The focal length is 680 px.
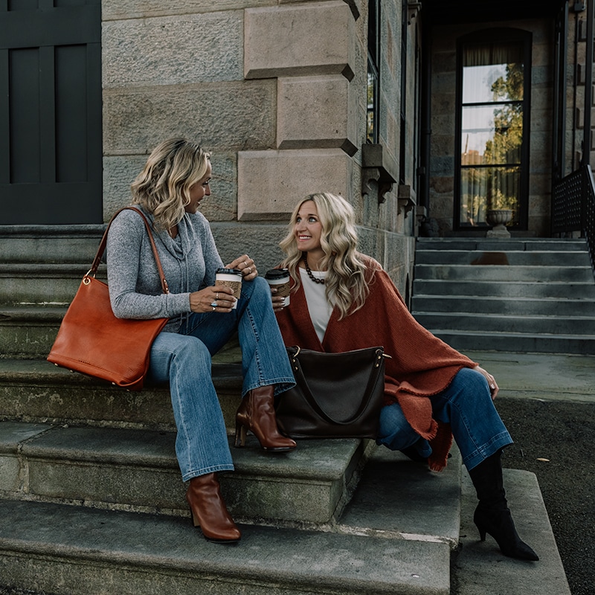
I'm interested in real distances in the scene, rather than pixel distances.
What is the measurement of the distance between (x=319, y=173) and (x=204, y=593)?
2.57 metres

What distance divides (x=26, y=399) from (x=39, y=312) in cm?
60

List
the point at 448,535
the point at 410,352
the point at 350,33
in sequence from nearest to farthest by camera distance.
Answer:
the point at 448,535 < the point at 410,352 < the point at 350,33

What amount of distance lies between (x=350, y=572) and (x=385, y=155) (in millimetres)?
3303

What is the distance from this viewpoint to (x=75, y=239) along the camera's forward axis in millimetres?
4734

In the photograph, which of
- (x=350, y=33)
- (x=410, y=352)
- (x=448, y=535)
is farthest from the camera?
(x=350, y=33)

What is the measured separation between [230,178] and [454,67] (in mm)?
9540

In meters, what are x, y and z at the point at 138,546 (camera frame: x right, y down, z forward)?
(-0.60, 0.94, 2.57)

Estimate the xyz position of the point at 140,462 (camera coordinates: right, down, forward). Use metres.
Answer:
(-0.67, 0.71, 2.92)

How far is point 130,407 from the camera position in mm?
3383

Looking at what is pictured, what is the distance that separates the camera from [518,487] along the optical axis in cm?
368

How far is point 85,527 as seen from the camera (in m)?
2.75

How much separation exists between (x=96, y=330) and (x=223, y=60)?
2199 millimetres

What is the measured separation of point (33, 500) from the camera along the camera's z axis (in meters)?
3.07

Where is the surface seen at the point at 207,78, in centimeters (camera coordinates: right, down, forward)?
(-58, -141, 438)

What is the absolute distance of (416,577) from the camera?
235cm

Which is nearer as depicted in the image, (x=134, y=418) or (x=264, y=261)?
(x=134, y=418)

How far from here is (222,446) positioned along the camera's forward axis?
2.67 meters

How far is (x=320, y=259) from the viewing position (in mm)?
3402

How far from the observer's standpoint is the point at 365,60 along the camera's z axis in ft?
15.9

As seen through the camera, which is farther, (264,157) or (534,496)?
(264,157)

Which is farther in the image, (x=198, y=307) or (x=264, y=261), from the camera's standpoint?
(x=264, y=261)

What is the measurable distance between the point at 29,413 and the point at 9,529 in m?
0.86
